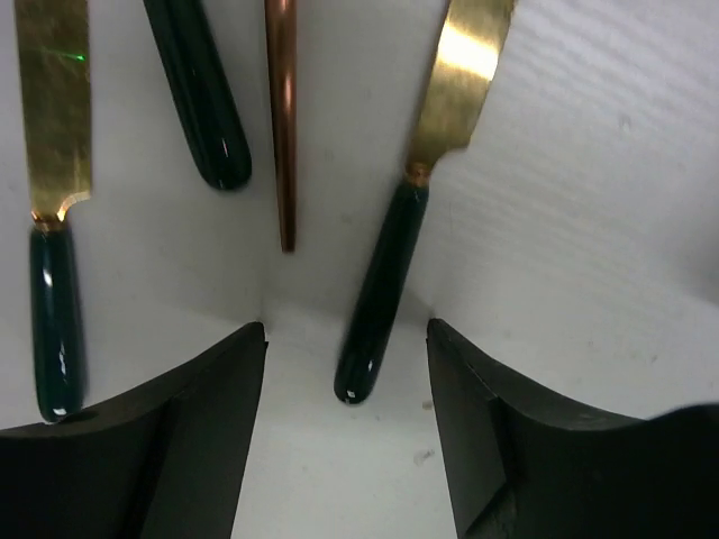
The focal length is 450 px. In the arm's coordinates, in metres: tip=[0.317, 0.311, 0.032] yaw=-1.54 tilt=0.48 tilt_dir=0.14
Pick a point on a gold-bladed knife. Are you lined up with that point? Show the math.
Gold-bladed knife: at (53, 39)
Spot straight below the gripper: (346, 327)
Offset right in the picture: about -0.076 m
Offset up in the picture: about 0.088 m
Picture right, in the arm's axes = (cos(yaw), sin(yaw)) = (cos(-1.54), sin(-1.54)) = (0.031, -1.000)
Picture up, in the arm's axes = (-sin(yaw), cos(yaw)) = (1.000, 0.031)
Move = offset right * picture right + offset up * picture up = -0.076 * (0.031, -1.000) + 0.088 * (1.000, 0.031) = (0.086, 0.079) m
Target = tip + move = (0.317, 0.311) + (0.086, 0.079) = (0.403, 0.390) m
Length of the move = sqrt(0.086^2 + 0.079^2) = 0.117 m
Lined up (within 0.02 m)? 0.117 >= 0.02, so no
